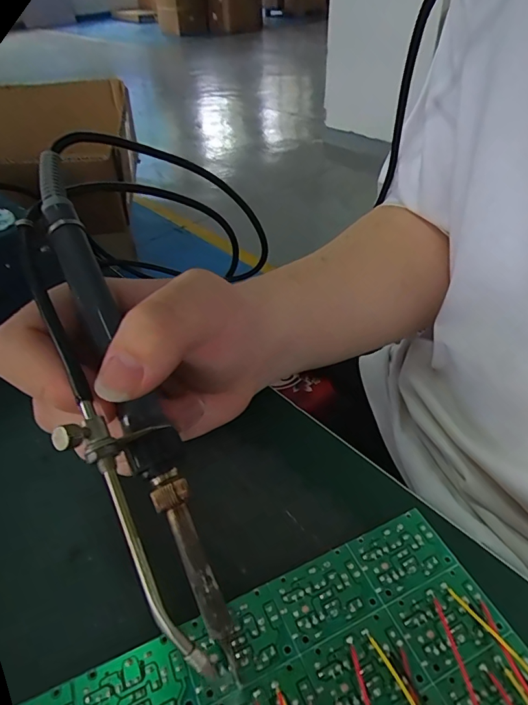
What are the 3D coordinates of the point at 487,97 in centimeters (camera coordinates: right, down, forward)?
(12.4, -14.1, 24.8)

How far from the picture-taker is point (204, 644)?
154 millimetres

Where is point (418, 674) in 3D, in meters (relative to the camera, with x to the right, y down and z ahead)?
(0.051, 0.106, 0.148)

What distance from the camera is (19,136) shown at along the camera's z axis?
57.1cm

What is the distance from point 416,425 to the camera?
32.5 centimetres

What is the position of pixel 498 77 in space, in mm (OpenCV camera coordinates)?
(124, -145, 236)

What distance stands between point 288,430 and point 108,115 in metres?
0.56

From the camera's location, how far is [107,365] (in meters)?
0.15

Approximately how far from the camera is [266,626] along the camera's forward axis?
0.16 meters

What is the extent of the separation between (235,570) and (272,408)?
3.50 inches

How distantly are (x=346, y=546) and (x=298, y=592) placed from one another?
26mm

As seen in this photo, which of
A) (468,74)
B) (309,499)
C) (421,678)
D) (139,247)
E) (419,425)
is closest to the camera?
(421,678)

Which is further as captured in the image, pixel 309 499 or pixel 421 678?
pixel 309 499

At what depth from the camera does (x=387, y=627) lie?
158 millimetres

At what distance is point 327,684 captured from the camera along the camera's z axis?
0.15 metres

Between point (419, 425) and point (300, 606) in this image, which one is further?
point (419, 425)

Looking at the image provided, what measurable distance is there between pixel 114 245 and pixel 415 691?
15.98 inches

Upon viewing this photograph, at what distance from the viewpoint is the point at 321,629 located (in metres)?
0.16

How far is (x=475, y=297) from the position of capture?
10.97 inches

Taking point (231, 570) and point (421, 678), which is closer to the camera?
point (421, 678)

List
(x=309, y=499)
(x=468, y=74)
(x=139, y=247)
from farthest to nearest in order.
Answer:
(x=139, y=247) > (x=468, y=74) > (x=309, y=499)

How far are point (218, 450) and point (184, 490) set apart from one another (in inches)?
2.91

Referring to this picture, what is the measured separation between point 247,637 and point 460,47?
0.33 m
